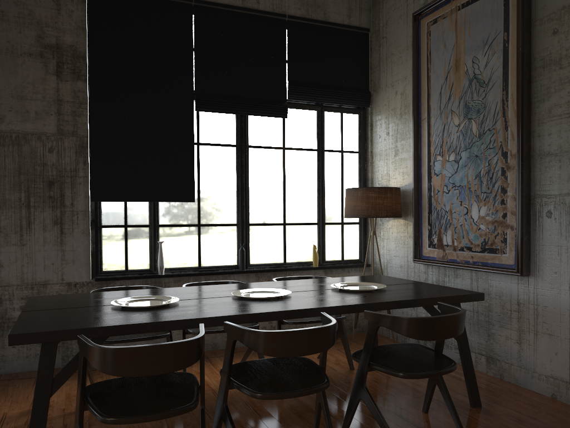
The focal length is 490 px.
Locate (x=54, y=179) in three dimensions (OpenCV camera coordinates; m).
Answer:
(-2.59, -0.56, 5.55)

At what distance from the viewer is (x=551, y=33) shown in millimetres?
4492

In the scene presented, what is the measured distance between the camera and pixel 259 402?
4.49 meters

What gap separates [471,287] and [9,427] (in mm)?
4633

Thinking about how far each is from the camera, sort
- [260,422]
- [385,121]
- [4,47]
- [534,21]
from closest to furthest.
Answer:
[260,422], [534,21], [4,47], [385,121]

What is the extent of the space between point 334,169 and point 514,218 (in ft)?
9.23

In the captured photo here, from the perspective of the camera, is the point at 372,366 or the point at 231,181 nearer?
the point at 372,366

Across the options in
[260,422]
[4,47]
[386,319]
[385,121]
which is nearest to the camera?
[386,319]

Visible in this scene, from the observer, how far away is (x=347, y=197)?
637 cm

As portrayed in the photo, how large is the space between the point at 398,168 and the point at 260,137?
189 centimetres

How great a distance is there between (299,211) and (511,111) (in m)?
3.00

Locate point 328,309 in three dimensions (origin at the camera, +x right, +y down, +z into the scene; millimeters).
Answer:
(332, 600, 3750)

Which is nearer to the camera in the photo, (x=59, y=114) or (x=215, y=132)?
(x=59, y=114)

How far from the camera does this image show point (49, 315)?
350 centimetres

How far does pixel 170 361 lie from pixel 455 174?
4.04 metres

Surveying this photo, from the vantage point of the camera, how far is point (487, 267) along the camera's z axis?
5.10 m

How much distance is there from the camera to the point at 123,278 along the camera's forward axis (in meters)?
5.81

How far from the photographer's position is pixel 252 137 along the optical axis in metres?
6.57

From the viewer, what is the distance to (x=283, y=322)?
5.21 m

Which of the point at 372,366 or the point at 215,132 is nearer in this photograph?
the point at 372,366

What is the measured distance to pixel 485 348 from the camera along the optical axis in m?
5.28

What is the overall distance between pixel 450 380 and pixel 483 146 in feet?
8.06

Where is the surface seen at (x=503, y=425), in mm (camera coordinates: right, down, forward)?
(1753, 1567, 3959)
